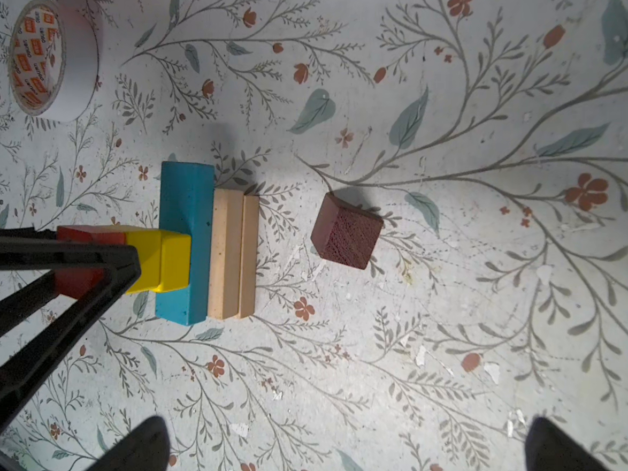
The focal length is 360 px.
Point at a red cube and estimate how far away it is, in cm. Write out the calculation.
Location: (346, 231)
Edge pixels: (334, 261), (355, 206)
Size in pixels = sqrt((355 - 334)**2 + (261 - 206)**2) = 59 px
Actual size ~ 3.1 cm
Depth = focal length * actual size / size in pixels = 360 * 3.1 / 59 = 18.9 cm
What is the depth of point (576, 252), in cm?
16.5
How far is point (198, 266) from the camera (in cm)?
21.4
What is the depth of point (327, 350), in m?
0.223
